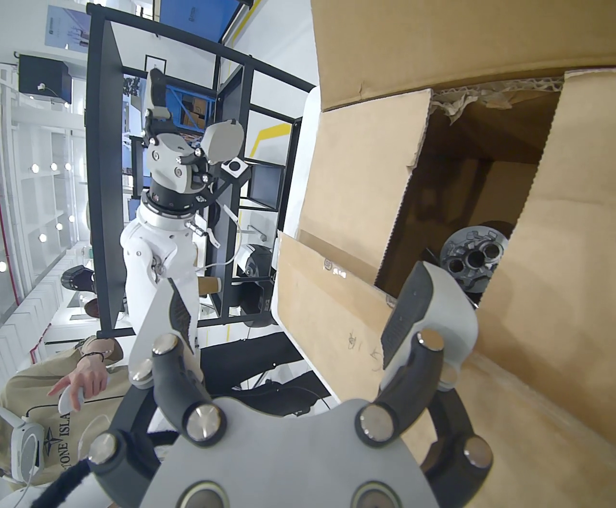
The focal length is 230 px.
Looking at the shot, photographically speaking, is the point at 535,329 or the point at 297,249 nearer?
the point at 535,329

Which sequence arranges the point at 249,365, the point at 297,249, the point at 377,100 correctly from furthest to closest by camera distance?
1. the point at 249,365
2. the point at 297,249
3. the point at 377,100

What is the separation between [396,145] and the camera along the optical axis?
16.3cm

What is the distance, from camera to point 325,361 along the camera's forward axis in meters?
0.21

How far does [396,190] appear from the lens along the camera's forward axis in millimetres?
162

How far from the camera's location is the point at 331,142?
22.0cm

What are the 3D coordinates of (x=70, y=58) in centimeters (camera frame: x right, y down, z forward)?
(-242.0, -201.7, 211.0)

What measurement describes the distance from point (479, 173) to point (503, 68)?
17.2 cm

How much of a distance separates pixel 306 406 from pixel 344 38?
1.13m

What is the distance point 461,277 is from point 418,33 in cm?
19.9

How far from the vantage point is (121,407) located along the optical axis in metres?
0.07

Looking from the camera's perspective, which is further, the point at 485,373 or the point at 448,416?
the point at 485,373

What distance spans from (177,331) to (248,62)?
729mm

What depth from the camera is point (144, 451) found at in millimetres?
60

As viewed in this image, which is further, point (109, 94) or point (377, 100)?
point (109, 94)

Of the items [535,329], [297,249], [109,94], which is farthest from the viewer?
[109,94]

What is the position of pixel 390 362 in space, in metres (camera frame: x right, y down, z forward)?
(0.032, 0.041, 0.085)

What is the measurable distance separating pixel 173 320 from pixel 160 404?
0.121ft

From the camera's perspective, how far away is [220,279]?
81.4 cm

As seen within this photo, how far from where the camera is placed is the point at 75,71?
2.32 m

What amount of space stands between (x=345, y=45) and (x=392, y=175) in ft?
0.39

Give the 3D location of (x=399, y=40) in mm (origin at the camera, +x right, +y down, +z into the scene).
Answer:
(65, -140, 144)

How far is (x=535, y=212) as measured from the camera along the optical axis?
0.10 metres
